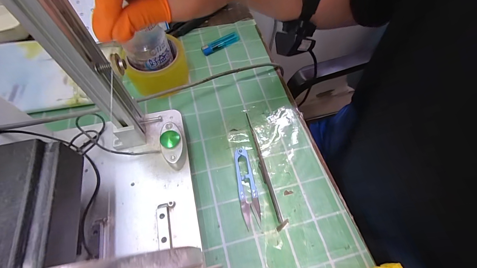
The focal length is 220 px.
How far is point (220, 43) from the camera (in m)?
0.416
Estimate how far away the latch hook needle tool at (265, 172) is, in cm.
30.6
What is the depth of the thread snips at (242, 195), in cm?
29.2
